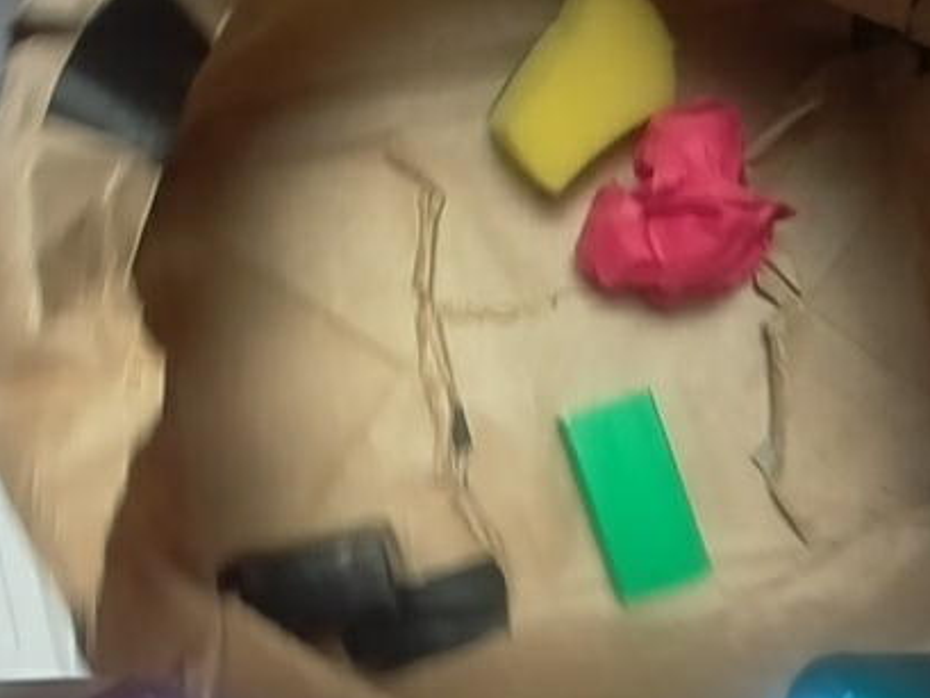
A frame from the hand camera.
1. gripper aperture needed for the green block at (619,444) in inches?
about 1.2 in
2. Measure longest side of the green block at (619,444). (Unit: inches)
about 2.4 in
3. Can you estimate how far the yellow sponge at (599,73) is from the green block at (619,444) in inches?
about 4.2 in
